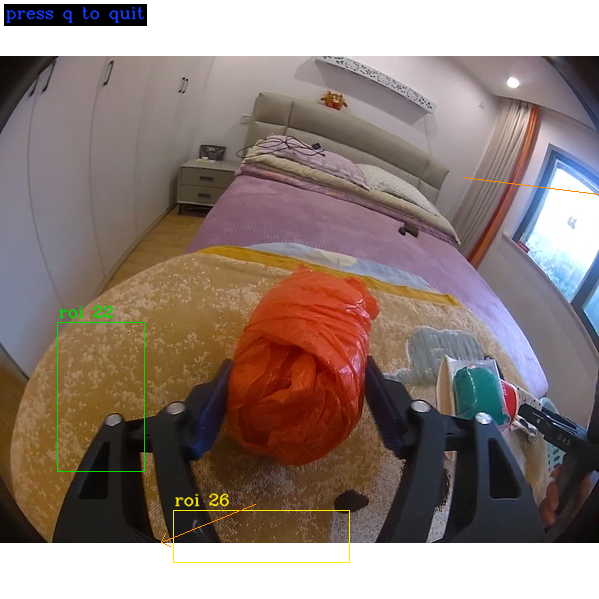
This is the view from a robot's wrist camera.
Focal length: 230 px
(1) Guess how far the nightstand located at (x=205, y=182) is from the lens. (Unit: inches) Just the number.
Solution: 60.1
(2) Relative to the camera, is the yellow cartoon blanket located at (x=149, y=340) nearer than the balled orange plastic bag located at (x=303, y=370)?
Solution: no
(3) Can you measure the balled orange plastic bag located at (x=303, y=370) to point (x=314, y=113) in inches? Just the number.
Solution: 78.4
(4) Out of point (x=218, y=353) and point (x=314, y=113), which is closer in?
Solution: point (x=218, y=353)
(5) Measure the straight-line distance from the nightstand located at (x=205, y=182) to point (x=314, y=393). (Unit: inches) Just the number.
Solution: 75.0
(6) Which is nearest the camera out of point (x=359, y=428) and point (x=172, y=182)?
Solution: point (x=359, y=428)
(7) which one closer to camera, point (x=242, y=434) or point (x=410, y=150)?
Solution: point (x=242, y=434)
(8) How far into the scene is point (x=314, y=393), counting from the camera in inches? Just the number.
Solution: 3.3
